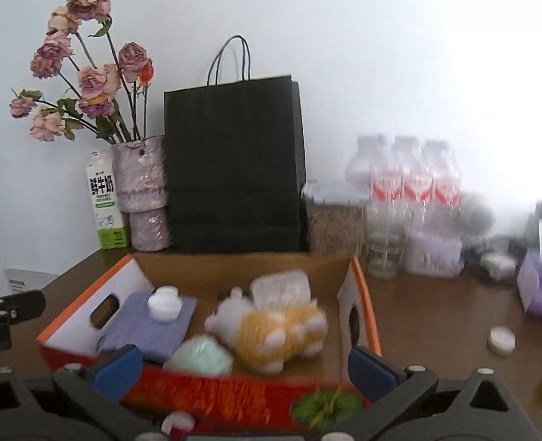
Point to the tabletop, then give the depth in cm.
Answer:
[437, 305], 41.1 cm

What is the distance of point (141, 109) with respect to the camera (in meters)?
0.625

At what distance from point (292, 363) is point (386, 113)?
0.489 meters

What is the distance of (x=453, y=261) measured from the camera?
48.4 cm

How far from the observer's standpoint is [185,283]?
456 millimetres

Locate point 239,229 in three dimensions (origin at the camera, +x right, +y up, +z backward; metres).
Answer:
(-0.058, -0.016, -0.586)

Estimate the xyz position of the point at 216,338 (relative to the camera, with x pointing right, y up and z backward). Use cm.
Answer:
(-6.4, -14.0, -35.7)

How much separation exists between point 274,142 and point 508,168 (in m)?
0.497

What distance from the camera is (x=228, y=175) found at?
1.860ft

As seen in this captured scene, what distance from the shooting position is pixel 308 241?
0.577 m

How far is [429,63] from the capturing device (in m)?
0.518

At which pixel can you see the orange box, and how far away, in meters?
(366, 305), 0.296 meters

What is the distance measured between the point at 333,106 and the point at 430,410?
1.954ft

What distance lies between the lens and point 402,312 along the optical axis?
405 mm

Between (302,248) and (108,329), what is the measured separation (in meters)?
0.376

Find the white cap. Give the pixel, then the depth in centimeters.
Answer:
(500, 340), 30.8 centimeters

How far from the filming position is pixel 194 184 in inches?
23.15

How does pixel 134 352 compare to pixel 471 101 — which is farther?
pixel 471 101

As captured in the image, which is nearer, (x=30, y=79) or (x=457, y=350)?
(x=457, y=350)
